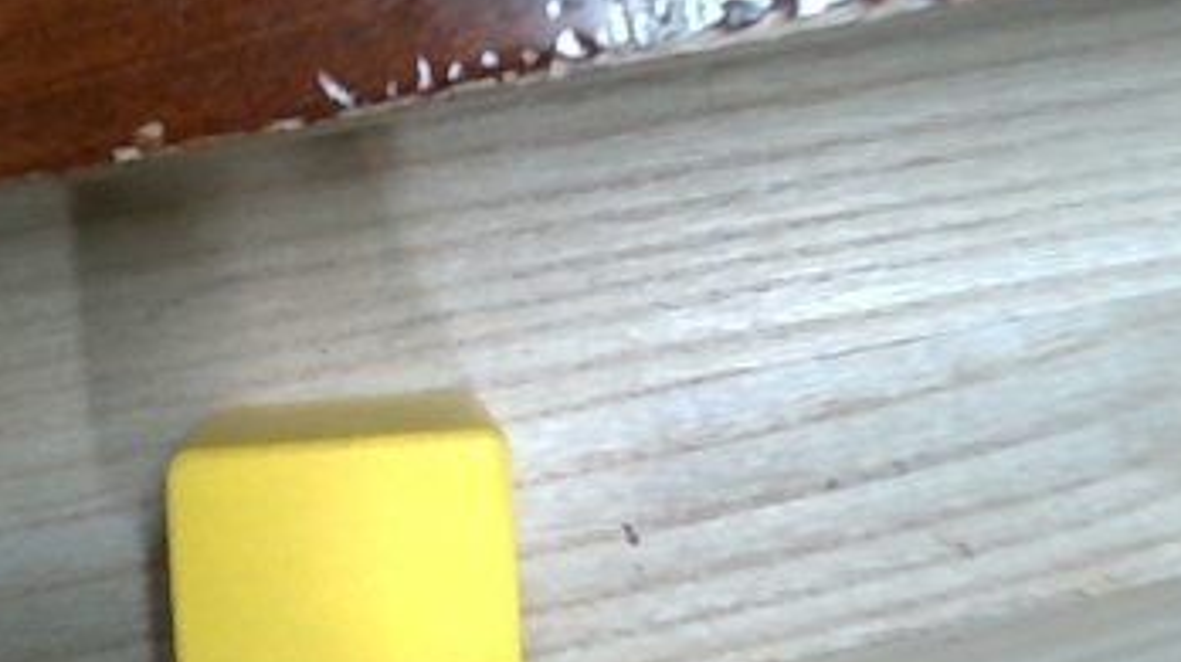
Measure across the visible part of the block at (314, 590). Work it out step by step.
True size: about 5.1 cm
Opposite edges: (166, 601), (518, 575)
Apparent size = sqrt((518 - 166)^2 + (601 - 575)^2) = 353 px
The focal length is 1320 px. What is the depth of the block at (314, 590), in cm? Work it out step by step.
Depth = focal length * true size / apparent size = 1320 * 5.1 / 353 = 19.1 cm
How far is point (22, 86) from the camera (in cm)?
14.9
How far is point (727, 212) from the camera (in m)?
0.242
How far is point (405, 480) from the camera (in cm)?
19.1
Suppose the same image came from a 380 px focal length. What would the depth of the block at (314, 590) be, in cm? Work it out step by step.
Depth = focal length * true size / apparent size = 380 * 5.1 / 353 = 5.5 cm
